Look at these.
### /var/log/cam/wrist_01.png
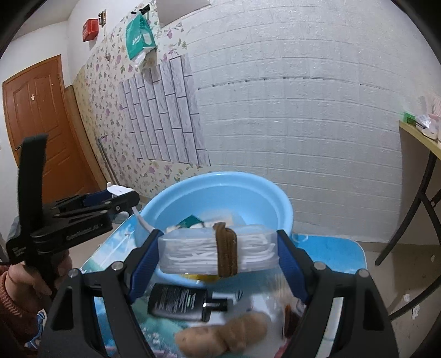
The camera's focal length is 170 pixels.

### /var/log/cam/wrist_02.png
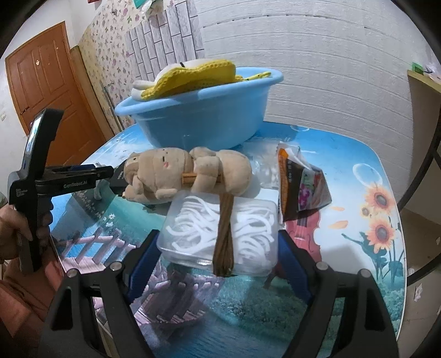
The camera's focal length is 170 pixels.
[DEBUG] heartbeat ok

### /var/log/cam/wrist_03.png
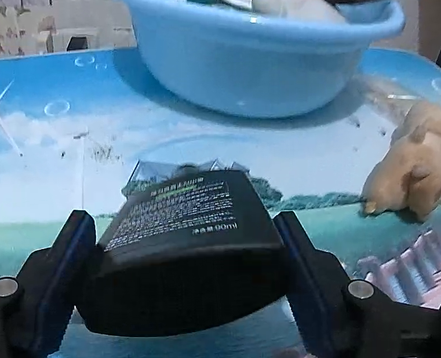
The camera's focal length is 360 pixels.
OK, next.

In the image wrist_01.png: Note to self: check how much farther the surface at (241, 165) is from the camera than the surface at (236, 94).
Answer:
~18.0 centimetres.
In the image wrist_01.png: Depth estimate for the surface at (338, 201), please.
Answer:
~64.1 centimetres.
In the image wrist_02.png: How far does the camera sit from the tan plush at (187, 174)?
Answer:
~12.9 centimetres.
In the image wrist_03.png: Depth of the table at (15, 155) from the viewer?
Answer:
~21.5 centimetres.
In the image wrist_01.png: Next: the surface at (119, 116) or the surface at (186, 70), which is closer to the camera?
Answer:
The surface at (186, 70).
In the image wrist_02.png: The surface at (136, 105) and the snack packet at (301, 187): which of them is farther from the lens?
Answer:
The surface at (136, 105).
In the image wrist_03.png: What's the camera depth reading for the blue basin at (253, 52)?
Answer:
~20.6 centimetres.
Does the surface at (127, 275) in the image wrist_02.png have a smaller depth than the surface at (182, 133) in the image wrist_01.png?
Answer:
Yes.
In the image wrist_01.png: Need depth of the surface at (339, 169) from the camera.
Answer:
~57.0 centimetres.
